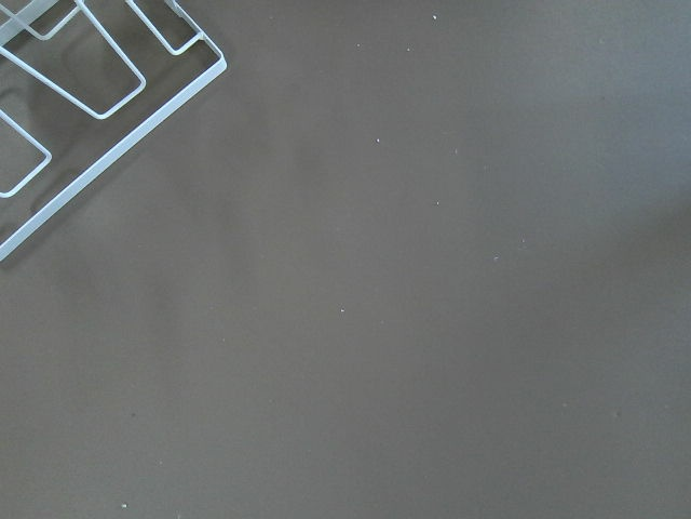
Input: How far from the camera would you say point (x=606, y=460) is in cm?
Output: 36.3
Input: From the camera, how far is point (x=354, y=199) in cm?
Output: 37.7
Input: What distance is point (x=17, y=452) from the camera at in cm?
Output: 34.6
